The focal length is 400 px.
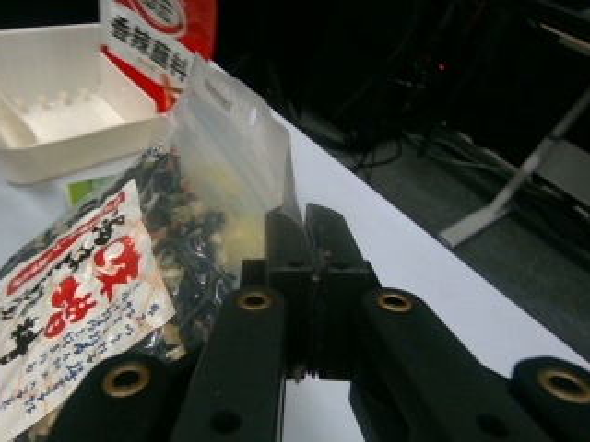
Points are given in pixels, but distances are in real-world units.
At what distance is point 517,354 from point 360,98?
1.329 m

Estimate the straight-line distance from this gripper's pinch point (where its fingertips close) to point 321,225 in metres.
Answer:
0.013

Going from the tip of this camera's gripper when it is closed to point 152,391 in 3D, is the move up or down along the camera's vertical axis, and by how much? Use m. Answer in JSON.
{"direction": "down", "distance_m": 0.017}

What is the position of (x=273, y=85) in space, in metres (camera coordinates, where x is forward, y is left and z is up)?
(1.600, 0.087, 0.543)

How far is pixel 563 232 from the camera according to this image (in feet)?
5.769

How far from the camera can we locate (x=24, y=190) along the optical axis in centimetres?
36.1

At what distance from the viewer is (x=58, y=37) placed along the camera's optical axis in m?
0.418

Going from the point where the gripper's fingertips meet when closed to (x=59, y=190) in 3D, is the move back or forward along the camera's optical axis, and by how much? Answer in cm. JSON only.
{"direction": "forward", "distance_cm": 26.1}

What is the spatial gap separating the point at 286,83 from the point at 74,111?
128.3cm

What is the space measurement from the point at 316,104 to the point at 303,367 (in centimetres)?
163.9

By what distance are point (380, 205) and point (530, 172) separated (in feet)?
4.320

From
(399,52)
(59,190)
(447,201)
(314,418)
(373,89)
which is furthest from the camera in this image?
(447,201)

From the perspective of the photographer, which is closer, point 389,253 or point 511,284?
point 389,253

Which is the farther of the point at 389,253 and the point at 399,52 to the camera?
the point at 399,52

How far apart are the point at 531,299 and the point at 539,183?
2.225ft

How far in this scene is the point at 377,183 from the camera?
1.711 meters

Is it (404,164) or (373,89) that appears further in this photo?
(404,164)

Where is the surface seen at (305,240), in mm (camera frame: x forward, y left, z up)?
(95, -2, -5)

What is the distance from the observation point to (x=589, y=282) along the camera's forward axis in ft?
5.213

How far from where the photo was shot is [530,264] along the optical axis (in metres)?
1.583

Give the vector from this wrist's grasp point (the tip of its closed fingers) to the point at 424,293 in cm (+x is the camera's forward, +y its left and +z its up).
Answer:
(29.8, -12.9, -6.6)

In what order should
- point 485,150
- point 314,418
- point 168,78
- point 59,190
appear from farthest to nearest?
point 485,150 → point 168,78 → point 59,190 → point 314,418

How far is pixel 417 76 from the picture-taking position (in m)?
1.861

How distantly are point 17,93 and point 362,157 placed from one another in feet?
5.035

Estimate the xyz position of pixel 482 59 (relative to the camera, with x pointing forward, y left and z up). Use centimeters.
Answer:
(143.5, -64.3, 55.8)

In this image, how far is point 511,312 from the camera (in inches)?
16.70

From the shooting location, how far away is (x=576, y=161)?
4.849 feet
